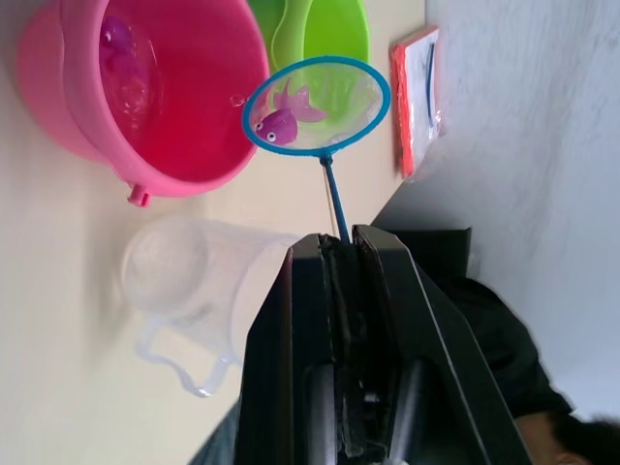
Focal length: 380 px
Input: Can you tell how far the pink fish at column 284, row 117 is from the camera? Measure in cm. No need to be exact. Tell me briefly.
Output: Depth: 20 cm.
Input: Can you tell how far point column 144, row 230 is from the camera? Measure in cm. No need to be exact. Tell me briefly.
Output: Depth: 25 cm.
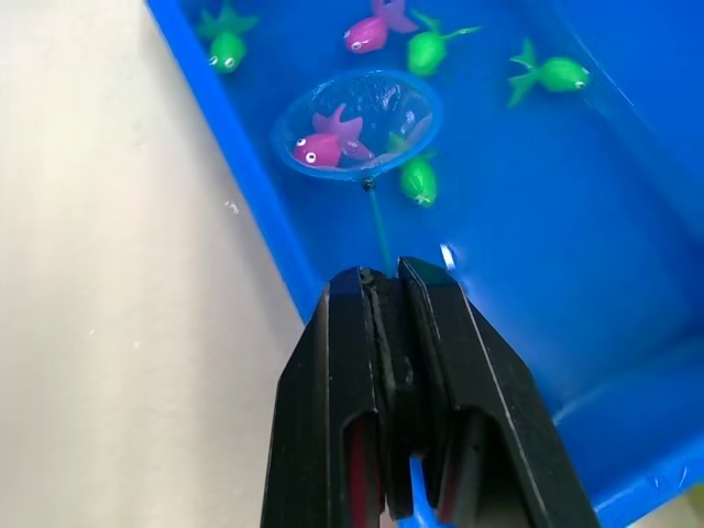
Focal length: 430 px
Input: Can you tell how far point column 189, row 202 is from the camera? Measure in cm. No need to be exact. Tell me briefly.
Output: Depth: 21 cm.
Input: Can you tell how far point column 267, row 211 is from the camera? Measure in cm. No need to be exact. Tell me briefly.
Output: Depth: 12 cm.
